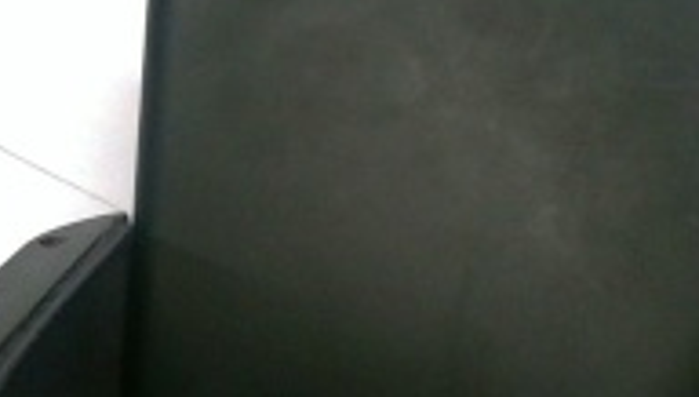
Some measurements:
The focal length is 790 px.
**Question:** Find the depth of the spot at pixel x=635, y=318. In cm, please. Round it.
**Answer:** It's roughly 8 cm from the lens.

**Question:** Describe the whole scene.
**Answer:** A large, dark, flat surface with faint smudges fills most of the view. At the lower left is a dark angled part, likely a piece of the gripper, and behind it is a bright white background with a thin line across it.

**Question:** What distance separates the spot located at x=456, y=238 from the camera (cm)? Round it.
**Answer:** Maybe 8 cm.

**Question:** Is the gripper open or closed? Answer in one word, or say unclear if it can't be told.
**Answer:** Unclear

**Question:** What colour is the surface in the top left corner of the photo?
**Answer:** It is white.

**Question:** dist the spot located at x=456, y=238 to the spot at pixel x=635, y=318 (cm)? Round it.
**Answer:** ~2 cm

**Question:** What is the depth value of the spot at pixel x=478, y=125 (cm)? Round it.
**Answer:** 8 cm or so.

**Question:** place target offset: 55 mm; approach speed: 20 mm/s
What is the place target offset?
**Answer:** The place target offset is 55 mm.

